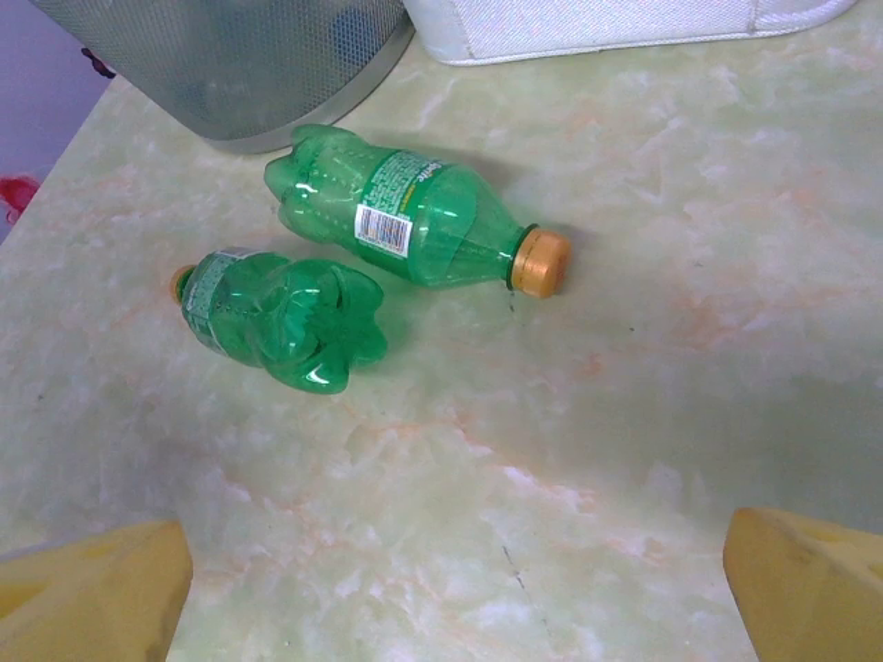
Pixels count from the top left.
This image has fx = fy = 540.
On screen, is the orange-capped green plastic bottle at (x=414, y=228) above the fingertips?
yes
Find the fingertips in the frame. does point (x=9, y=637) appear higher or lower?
lower
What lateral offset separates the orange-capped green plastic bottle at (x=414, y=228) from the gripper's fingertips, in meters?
left by 0.016
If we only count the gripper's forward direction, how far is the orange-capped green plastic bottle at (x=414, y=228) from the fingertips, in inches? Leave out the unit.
6.6
